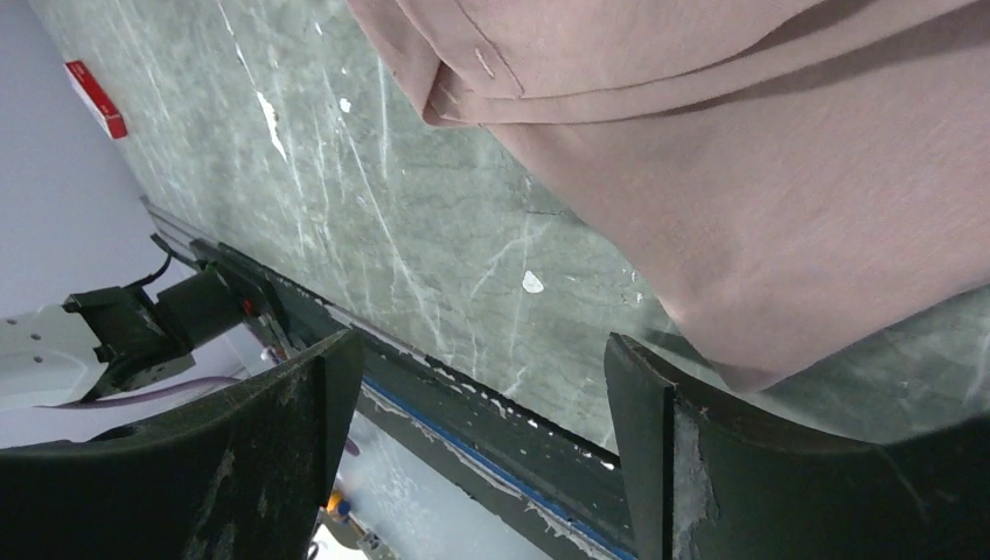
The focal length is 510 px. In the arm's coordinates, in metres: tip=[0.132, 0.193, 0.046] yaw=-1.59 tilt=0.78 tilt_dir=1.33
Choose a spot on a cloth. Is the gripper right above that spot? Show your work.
Cloth: at (754, 133)
Spot straight below the gripper: (561, 283)
Offset right in the picture ≈ 0.044 m
Offset up in the picture ≈ 0.067 m
Picture right, in the arm's axes = (cos(yaw), sin(yaw)) = (cos(-1.59), sin(-1.59)) = (-0.019, -1.000)
Picture up, in the arm's axes = (-sin(yaw), cos(yaw)) = (1.000, -0.019)
Move = offset right × picture right + offset up × picture up = 0.044 × (-0.019, -1.000) + 0.067 × (1.000, -0.019) = (0.066, -0.045) m
New position = tip + move = (0.132, 0.193) + (0.066, -0.045) = (0.198, 0.148) m
Distance to move = √(0.066² + (-0.045)²) = 0.080 m
Lined up (within 0.02 m)? 0.080 ≥ 0.02, so no
